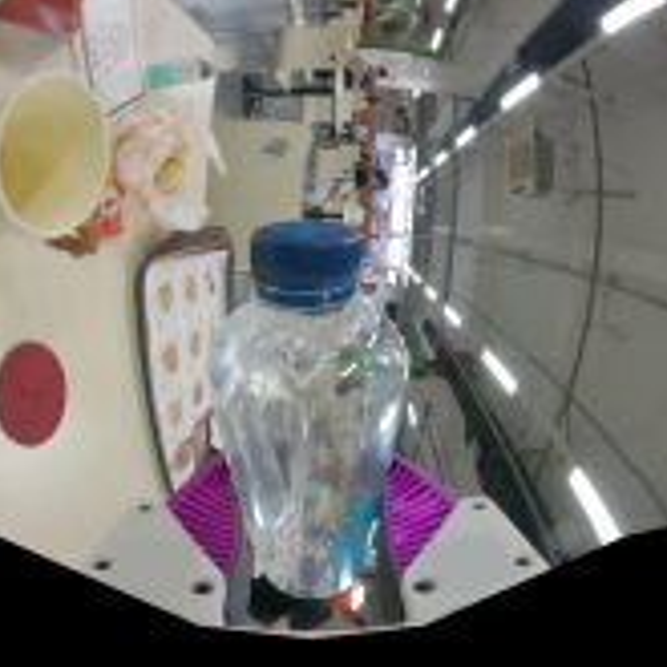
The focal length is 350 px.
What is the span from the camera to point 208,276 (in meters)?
0.556

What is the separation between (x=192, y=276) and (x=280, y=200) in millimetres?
327

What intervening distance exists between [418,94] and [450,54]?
1.344 m

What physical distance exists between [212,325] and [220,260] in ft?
0.387

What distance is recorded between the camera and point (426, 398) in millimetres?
7286

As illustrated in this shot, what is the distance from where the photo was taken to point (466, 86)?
16.705 ft

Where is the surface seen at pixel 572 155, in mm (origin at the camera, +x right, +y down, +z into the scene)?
(2657, -1884, 2794)

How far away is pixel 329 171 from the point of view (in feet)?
11.075

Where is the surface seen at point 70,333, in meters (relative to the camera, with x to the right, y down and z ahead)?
(-0.242, 0.003, 0.260)

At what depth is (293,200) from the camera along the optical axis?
0.736m

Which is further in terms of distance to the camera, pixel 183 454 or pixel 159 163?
pixel 183 454

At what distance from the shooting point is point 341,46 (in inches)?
62.49

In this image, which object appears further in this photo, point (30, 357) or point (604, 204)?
point (604, 204)

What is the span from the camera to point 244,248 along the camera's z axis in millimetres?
754

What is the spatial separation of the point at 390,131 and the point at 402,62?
1744 mm

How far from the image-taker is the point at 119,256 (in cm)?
32.4

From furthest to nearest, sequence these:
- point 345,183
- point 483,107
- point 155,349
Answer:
point 483,107, point 345,183, point 155,349
